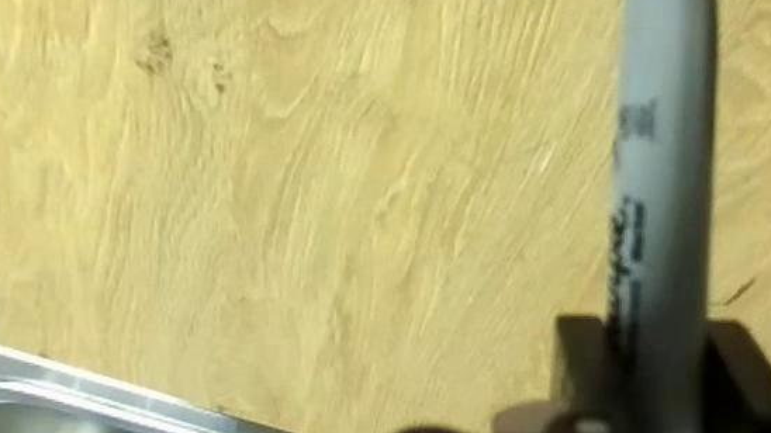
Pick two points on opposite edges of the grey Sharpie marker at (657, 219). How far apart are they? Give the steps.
Actual span: about 1.4 cm
Edges: (611, 218), (709, 222)
Apparent span = sqrt((709 - 611)^2 + (222 - 218)^2) = 98 px
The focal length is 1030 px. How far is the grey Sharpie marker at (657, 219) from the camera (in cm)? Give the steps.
Depth = focal length * actual span / apparent span = 1030 * 1.4 / 98 = 14.7 cm
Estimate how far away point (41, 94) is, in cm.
45.3
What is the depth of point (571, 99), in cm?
38.4
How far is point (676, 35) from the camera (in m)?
0.148
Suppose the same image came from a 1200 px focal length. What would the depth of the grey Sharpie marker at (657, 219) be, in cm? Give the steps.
Depth = focal length * actual span / apparent span = 1200 * 1.4 / 98 = 17.1 cm
